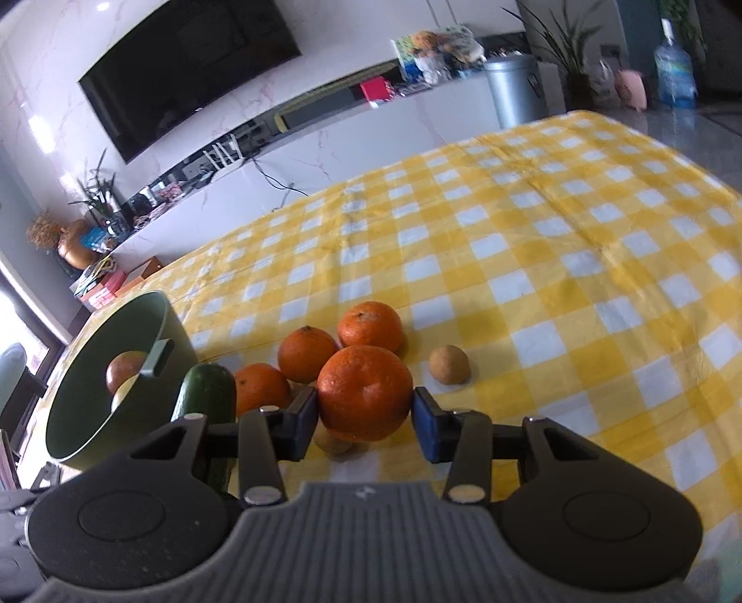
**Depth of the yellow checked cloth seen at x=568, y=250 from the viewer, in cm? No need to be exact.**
24 centimeters.

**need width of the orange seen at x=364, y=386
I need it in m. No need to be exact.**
0.04 meters.

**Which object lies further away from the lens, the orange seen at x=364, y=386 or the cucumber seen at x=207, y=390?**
The cucumber.

